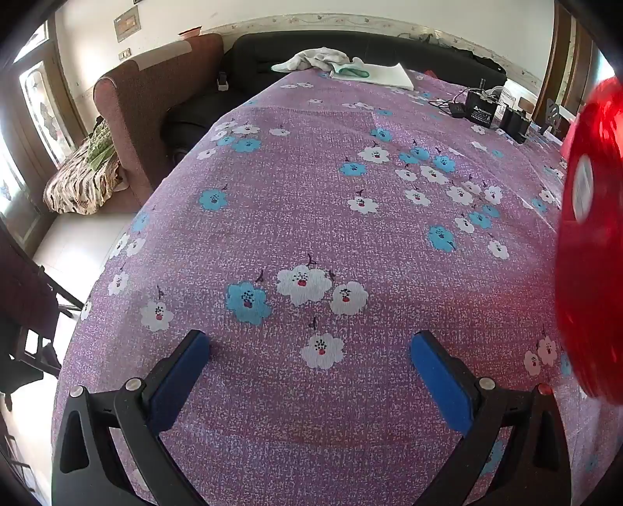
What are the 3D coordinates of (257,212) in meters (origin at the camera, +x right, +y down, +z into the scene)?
(-0.035, -0.033, 0.155)

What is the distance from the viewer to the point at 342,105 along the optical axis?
10.80 inches

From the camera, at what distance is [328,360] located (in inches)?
4.17

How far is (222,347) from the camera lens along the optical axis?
0.353 ft

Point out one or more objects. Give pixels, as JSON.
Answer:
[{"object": "red plate", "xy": [592, 241]}]

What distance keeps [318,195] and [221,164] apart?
0.090m

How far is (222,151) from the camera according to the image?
19.4 cm

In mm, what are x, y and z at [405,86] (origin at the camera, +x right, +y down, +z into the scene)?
(189, -351, 355)

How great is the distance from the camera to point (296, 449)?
82mm

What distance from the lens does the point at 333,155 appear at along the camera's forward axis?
0.648 ft

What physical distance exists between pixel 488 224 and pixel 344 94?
29.0cm

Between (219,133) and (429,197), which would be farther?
(219,133)

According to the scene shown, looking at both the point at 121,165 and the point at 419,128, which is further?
the point at 121,165

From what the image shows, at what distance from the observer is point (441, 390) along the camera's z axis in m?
0.072

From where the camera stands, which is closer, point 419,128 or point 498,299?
point 498,299

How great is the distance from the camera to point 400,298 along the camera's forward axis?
0.123 meters

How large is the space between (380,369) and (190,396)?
3.69 inches

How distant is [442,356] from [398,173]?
0.516 feet
